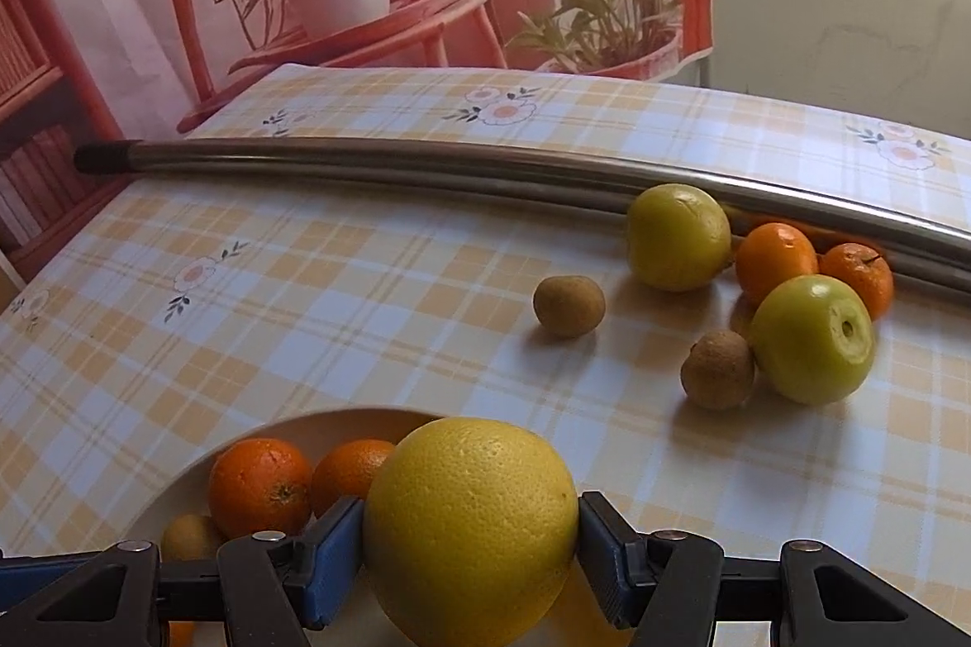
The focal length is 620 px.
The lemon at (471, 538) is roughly 0.049 m across.
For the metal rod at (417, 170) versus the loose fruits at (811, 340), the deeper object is the metal rod.
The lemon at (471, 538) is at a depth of 0.113 m.
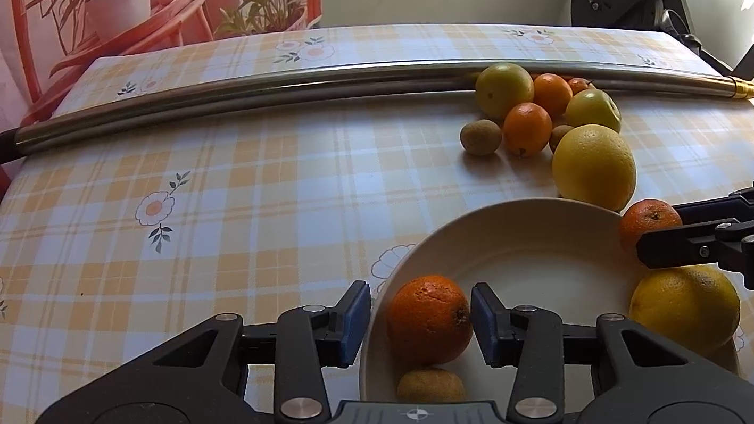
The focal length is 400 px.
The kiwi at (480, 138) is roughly 0.030 m across.
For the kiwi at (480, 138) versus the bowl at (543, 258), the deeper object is the kiwi.
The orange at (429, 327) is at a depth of 0.153 m.
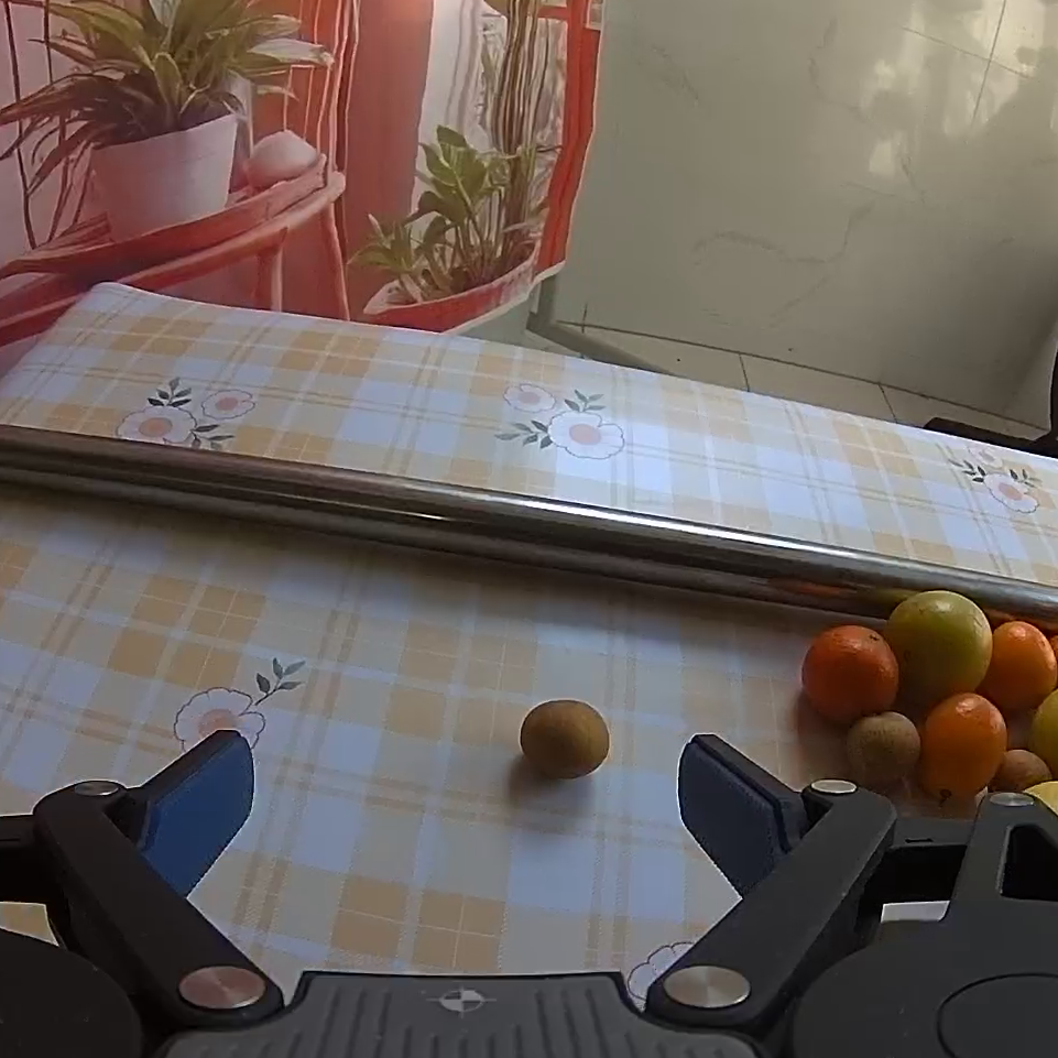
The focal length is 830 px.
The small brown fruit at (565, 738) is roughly 0.030 m across.
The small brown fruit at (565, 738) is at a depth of 0.259 m.
